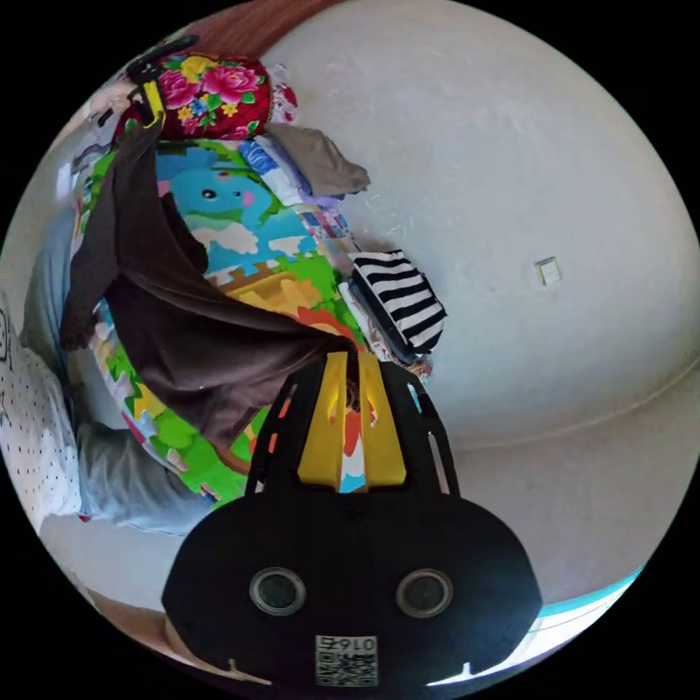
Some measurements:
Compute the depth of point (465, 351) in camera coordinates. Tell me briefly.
1.047 meters, roughly.
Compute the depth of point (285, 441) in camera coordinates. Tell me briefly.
0.068 meters, roughly.
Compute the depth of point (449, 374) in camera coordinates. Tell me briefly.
1.183 meters, roughly.
